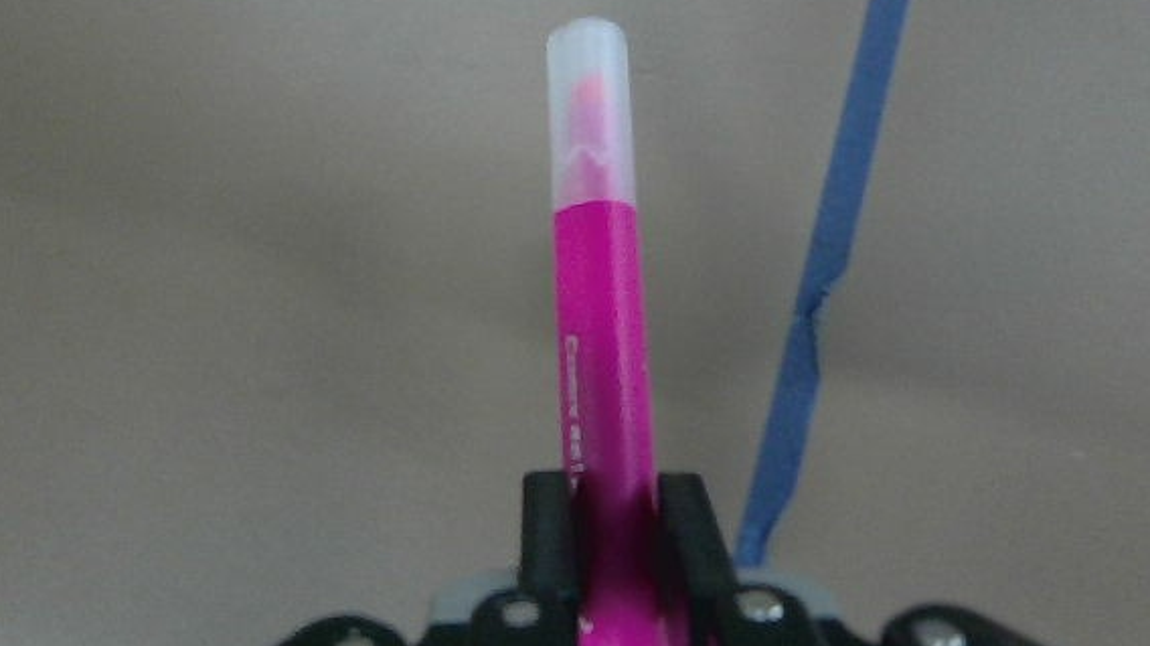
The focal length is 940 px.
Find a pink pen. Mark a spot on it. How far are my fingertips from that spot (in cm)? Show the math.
Where the fingertips would meet: pixel (611, 535), depth ≈ 16.0 cm
Pink pen: pixel (600, 272), depth ≈ 16.2 cm
Forward = object depth - fingertip depth = 16.2 - 16.0 = 0.2 cm
Right of the fingertips ≈ -0.2 cm
Down from the fingertips ≈ -4.5 cm
Total distance = √(forward² + right² + down²) = √(0.2² + (-0.2)² + (-4.5)²) = 4.5 cm
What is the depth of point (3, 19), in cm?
22.8
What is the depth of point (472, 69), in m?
0.229
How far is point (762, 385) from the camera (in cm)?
21.7
